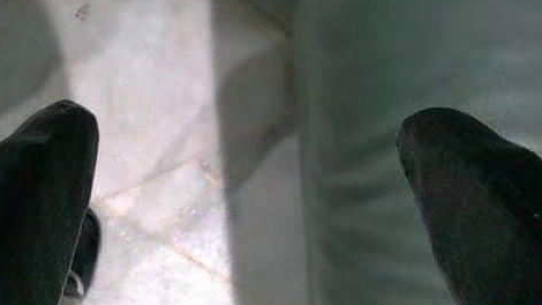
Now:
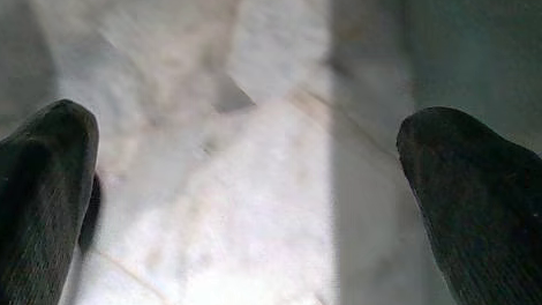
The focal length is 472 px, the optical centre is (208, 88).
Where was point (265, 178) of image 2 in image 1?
[143, 45]
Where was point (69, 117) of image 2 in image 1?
on the gripper
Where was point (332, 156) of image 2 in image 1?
[214, 23]
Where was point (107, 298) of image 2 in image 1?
out of view
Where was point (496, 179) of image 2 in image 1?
on the gripper
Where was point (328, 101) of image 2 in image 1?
out of view
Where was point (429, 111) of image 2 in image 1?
on the gripper
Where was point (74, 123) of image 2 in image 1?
on the gripper
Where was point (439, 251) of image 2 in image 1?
on the gripper
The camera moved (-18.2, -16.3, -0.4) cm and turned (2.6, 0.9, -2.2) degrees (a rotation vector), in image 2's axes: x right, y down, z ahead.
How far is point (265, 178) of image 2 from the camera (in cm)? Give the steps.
In image 1: (143, 45)
Lens distortion: small
Without the rotation = (143, 45) rotated by (-2.6, -0.9, 2.2) degrees = (137, 64)
Parallax in x = 137 - 265 = -128 px
Pixels from centre = 137 - 208 = -71 px
Depth = (focal length * move right - pixels from centre * move ahead) / parallax = (472 * (-18.2) - (-71) * (-0.4)) / (-128) = (-8590.4 - 28.4) / (-128) = -8618.8 / (-128) = 67.3 cm
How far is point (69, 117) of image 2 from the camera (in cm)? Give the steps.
In image 1: it moves with the camera, so can't triangulate
Depth: about 9.1 cm
